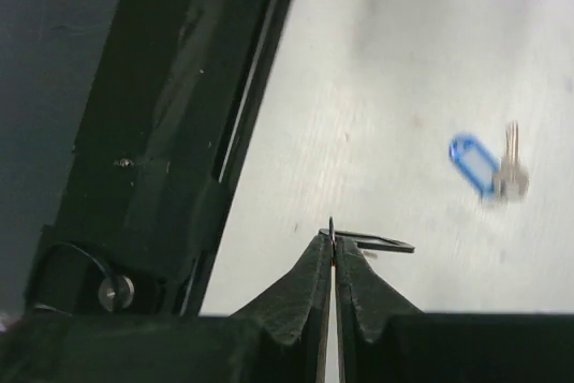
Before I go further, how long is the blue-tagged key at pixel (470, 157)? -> 4.1 cm
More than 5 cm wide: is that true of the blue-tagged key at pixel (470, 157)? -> no
